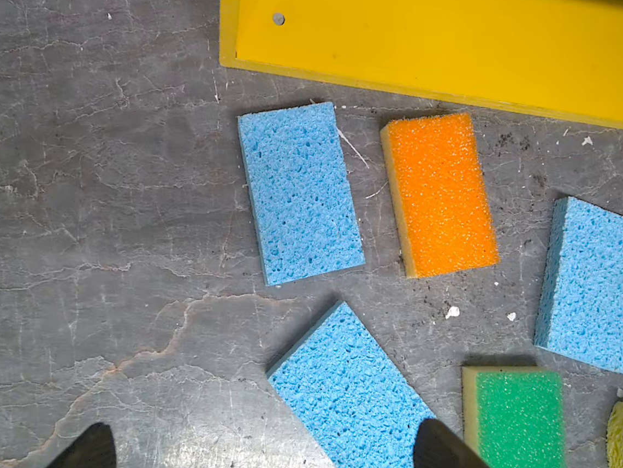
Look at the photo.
**Question:** Suppose the light blue sponge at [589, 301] is pushed on its right side, camera view. Does it slide toward the scourer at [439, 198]?
**Answer:** Yes

**Question:** If you swept your eyes up from the bottom edge of the picture, which of the light blue sponge or the scourer would you come to first?
**Answer:** The light blue sponge

**Question:** Is it true or false that the scourer lies on the side of the light blue sponge opposite the left?
**Answer:** False

**Question:** Reading the image line by line, starting at the top like a page of text, which of the light blue sponge or the scourer comes later?
**Answer:** The light blue sponge

